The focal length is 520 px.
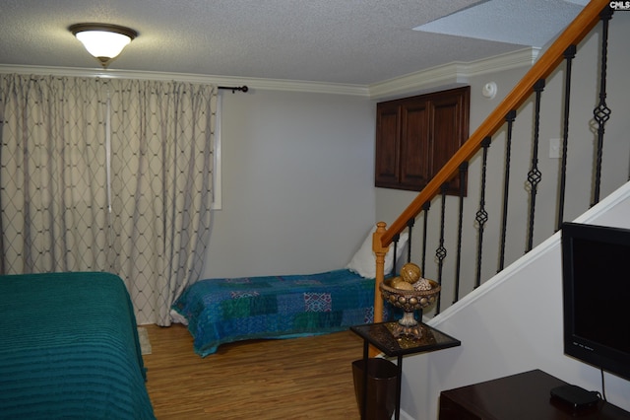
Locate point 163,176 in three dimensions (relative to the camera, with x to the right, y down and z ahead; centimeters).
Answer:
(-135, -29, 462)

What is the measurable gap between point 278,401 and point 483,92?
2.69m

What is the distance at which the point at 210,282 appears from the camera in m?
4.70

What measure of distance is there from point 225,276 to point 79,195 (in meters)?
1.51

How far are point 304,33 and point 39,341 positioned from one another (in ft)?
7.07

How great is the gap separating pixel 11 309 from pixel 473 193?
3.24 metres

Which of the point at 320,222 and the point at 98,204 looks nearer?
the point at 98,204

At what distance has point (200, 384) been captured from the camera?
11.6 feet

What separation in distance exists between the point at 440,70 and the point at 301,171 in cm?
172

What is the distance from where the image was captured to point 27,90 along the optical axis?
13.9 feet

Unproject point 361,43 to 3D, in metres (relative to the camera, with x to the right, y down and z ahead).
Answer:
(0.30, -1.08, 3.36)

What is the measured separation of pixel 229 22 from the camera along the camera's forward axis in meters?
2.89

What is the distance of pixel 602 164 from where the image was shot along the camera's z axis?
3.07 metres

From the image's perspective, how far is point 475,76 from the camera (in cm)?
405

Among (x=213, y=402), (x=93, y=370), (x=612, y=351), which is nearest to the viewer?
(x=612, y=351)

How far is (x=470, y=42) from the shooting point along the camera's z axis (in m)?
3.37

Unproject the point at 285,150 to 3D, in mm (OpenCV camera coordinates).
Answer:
(-287, -588, 5105)

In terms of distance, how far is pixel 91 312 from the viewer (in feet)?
7.93

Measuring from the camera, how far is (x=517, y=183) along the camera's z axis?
12.3ft

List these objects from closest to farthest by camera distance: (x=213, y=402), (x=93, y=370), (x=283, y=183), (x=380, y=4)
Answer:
(x=93, y=370) → (x=380, y=4) → (x=213, y=402) → (x=283, y=183)

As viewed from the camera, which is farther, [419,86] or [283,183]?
[283,183]

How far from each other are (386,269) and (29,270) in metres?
3.12

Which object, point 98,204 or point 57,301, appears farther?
point 98,204
